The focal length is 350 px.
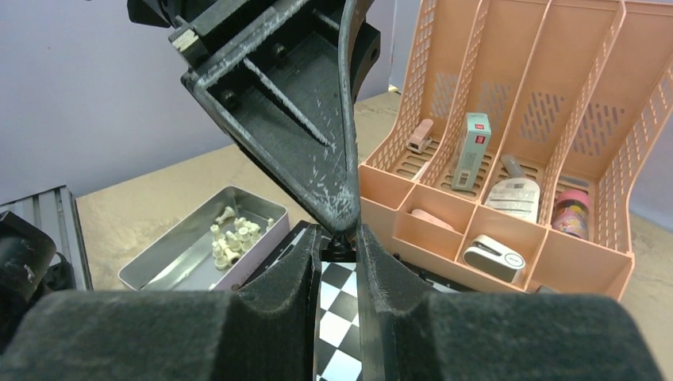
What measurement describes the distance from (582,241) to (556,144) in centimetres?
25.5

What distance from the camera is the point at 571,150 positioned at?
1.850 feet

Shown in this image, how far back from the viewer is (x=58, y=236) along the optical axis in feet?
1.628

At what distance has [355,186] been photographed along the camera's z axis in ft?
0.458

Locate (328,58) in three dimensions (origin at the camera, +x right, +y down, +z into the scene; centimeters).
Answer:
(-0.7, -6.2, 15.4)

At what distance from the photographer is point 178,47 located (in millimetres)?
132

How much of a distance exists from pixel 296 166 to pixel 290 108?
0.024 meters

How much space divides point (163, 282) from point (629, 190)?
1.939ft

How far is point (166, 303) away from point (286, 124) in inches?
4.74

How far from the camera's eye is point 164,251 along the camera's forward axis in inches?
17.47

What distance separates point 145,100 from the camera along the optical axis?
58.0cm

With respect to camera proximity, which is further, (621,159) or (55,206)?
(55,206)

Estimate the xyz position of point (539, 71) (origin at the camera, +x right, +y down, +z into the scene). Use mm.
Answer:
(299, -190, 521)

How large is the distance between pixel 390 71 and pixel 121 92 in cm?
60.3

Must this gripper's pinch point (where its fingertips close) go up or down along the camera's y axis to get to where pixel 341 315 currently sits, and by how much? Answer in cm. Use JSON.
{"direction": "down", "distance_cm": 11.8}

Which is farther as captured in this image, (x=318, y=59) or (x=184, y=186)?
(x=184, y=186)

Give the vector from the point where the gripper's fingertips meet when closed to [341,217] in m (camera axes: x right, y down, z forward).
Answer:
(0.001, -0.007, -0.013)

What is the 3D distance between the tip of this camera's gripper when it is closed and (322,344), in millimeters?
253

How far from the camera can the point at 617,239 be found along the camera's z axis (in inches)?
15.67

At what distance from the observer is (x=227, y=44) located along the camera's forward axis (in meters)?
0.142

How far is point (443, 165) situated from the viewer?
586mm

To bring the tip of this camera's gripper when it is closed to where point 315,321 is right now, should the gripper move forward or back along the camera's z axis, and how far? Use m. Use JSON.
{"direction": "back", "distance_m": 0.060}

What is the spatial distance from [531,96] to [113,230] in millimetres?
678

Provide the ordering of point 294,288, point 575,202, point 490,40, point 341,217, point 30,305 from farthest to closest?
1. point 490,40
2. point 575,202
3. point 30,305
4. point 341,217
5. point 294,288

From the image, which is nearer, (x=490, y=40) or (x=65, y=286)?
(x=65, y=286)

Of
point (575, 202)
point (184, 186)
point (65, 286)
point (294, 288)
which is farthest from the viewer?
point (184, 186)

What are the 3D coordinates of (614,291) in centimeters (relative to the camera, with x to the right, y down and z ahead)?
(28.7, 10.1, 36.0)
